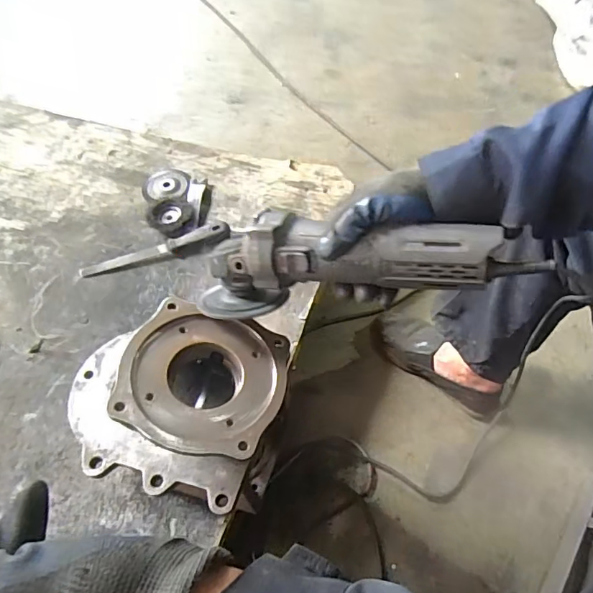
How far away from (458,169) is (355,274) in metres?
0.126

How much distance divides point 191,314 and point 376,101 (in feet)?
3.455

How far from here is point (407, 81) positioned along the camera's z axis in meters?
1.411

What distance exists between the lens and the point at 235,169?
1.017m

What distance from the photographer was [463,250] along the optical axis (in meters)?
0.405

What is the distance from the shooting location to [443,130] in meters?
1.271

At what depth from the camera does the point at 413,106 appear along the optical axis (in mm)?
1331

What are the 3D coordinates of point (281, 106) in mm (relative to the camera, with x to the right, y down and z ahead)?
(-36, -527, 1419)

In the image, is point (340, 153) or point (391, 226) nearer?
point (391, 226)

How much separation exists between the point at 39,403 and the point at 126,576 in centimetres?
63.5

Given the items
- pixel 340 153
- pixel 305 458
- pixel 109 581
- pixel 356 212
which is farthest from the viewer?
pixel 340 153

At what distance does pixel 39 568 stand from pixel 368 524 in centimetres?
63.4

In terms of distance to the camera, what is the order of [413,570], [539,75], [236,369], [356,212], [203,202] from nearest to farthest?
1. [356,212]
2. [236,369]
3. [413,570]
4. [203,202]
5. [539,75]

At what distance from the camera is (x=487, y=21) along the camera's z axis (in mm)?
1611

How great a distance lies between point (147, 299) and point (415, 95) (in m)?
0.937

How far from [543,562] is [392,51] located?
1426mm

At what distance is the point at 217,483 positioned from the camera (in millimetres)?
510

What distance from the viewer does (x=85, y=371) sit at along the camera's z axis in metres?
0.602

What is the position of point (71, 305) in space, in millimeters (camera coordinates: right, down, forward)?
(-376, 17, 865)

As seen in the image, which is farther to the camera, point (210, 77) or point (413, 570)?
point (210, 77)

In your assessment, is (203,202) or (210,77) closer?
(203,202)

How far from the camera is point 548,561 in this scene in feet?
2.222

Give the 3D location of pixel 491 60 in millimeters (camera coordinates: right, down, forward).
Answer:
(578, -692, 1457)
